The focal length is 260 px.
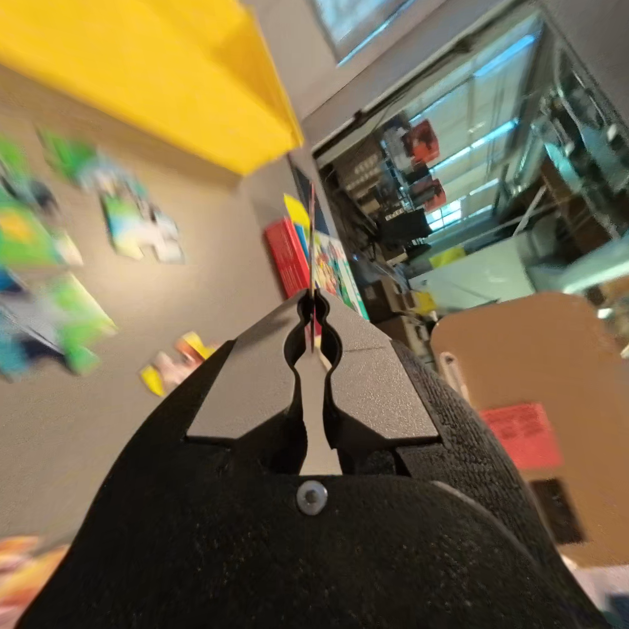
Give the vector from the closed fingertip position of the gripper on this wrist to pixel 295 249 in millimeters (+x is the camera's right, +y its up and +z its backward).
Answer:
(-27, 79, -223)

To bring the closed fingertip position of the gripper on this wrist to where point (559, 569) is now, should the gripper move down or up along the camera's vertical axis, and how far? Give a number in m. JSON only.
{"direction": "down", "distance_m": 0.056}

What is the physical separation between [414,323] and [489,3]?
308.8cm

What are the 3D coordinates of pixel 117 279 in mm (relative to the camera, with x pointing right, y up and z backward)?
(-145, 26, -195)

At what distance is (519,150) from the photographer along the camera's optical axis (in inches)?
191.94

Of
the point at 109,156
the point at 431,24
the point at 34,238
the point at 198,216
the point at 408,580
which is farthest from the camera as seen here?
the point at 431,24

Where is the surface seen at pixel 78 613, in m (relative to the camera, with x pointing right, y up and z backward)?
(-0.034, -0.043, -0.038)

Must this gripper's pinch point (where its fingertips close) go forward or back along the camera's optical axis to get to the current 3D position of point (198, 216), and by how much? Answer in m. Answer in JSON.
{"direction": "forward", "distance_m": 0.137}

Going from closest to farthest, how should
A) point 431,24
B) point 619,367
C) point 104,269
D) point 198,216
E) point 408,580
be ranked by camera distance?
point 408,580
point 104,269
point 198,216
point 619,367
point 431,24

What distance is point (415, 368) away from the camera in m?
0.08

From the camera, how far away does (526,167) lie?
4.48 meters

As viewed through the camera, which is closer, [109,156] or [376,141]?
[109,156]

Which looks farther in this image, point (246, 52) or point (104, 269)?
point (246, 52)

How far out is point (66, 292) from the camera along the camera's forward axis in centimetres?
16.6

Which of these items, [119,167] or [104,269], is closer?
[104,269]

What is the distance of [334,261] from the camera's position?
49.6 cm

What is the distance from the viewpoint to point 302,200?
579mm

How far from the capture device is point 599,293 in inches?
169.33

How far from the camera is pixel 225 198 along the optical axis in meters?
0.34

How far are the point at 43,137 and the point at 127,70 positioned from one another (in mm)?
86

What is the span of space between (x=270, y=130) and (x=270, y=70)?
12.7 cm

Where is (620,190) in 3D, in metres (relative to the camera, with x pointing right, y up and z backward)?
(3.411, 1.383, -2.943)

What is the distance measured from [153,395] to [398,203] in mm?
4896

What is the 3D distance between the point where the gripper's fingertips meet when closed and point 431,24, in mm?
3877

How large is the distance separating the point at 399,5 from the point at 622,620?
187.84 inches

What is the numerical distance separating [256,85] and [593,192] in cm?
468.1

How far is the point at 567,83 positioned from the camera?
2.77 m
